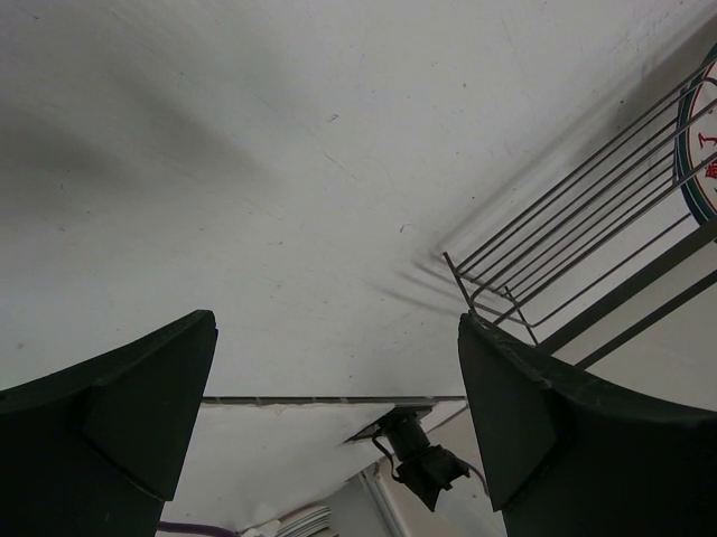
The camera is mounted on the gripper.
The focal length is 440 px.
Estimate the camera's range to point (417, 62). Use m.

0.200 meters

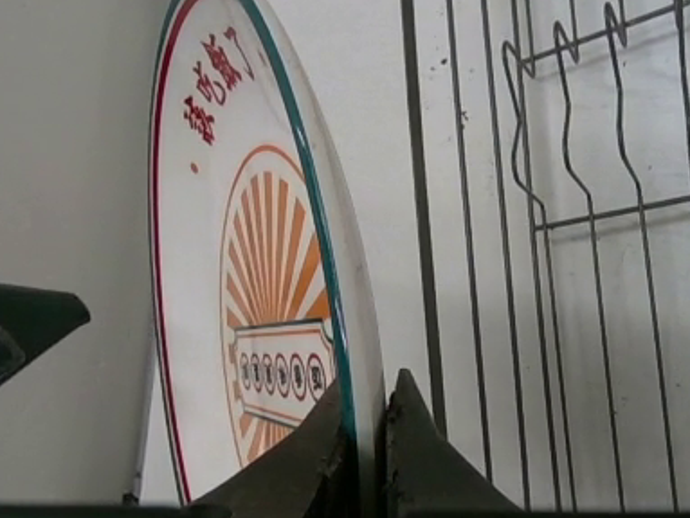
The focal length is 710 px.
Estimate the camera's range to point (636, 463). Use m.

0.399 meters

